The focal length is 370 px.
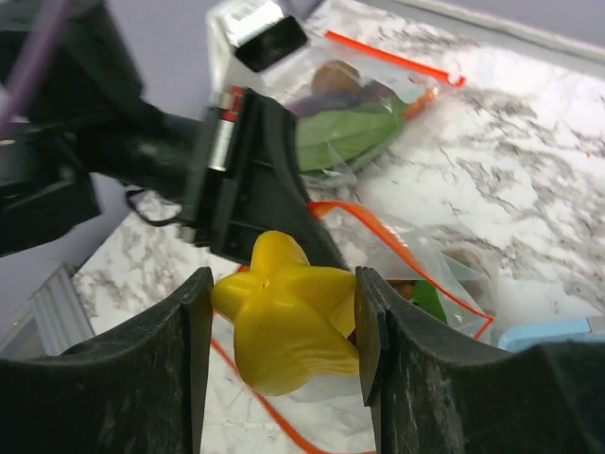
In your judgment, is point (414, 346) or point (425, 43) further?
point (425, 43)

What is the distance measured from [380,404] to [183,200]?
0.163m

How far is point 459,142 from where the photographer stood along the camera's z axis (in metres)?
0.460

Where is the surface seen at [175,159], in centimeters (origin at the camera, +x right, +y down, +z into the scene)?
(-8.1, -4.4, 23.3)

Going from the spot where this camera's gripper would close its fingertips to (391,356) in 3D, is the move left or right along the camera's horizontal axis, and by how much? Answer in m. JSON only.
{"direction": "right", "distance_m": 0.028}

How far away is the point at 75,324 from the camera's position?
0.617m

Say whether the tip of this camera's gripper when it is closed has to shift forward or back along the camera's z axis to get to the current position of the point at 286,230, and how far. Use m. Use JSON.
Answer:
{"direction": "forward", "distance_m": 0.080}

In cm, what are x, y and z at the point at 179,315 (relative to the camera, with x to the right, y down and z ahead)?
(-3.2, 2.2, 9.6)

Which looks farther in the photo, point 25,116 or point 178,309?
point 25,116

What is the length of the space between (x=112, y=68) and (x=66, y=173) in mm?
75

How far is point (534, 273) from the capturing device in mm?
373

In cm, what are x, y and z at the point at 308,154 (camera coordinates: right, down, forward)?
(0.6, -9.3, 47.0)

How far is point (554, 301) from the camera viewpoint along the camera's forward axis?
357mm

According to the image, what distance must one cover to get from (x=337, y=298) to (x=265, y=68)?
17.2 cm

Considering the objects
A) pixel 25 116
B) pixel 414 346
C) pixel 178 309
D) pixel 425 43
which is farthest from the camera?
pixel 425 43

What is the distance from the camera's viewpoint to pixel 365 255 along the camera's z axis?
0.455 metres

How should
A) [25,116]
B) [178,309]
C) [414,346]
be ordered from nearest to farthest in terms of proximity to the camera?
1. [414,346]
2. [178,309]
3. [25,116]

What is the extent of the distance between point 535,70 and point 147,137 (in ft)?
1.525

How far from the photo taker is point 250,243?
0.768ft

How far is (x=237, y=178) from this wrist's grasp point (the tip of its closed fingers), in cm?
9.3

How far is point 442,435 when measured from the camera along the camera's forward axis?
0.210 feet

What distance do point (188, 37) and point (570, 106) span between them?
54.7 centimetres

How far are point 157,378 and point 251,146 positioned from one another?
0.537ft

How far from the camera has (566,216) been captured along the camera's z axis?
1.249 feet

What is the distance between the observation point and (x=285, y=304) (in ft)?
0.420

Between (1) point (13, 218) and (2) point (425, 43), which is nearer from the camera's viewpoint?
(1) point (13, 218)

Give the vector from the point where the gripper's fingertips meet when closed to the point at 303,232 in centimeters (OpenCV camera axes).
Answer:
(0.7, -1.6, 7.9)
